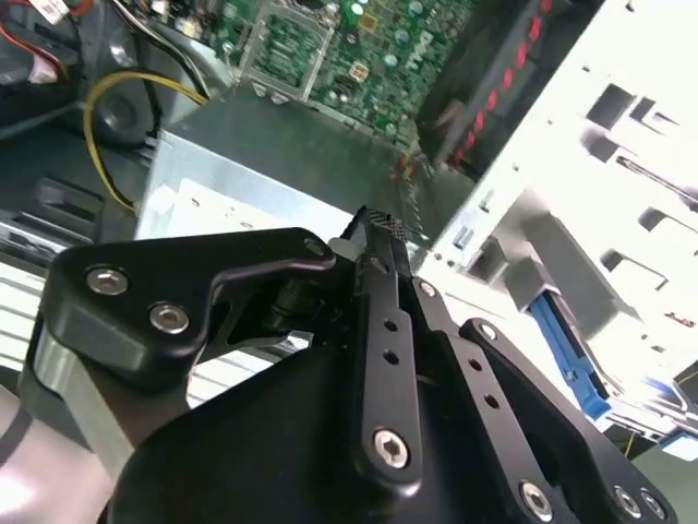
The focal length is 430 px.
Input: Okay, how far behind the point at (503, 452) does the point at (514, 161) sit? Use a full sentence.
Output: The point at (514, 161) is more remote from the camera than the point at (503, 452) by 10.8 cm.
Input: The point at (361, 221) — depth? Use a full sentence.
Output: The point at (361, 221) appears at a camera distance of 16.1 cm.
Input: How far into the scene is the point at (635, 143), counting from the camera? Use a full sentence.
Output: The image puts the point at (635, 143) at a depth of 33.5 cm.
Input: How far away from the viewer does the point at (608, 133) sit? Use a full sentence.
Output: The range from the camera to the point at (608, 133) is 33.3 cm.
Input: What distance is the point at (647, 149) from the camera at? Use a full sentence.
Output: Relative to the camera, the point at (647, 149) sits at a depth of 33.8 cm.
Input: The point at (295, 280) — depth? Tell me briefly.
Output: The point at (295, 280) sits 10.8 cm from the camera.
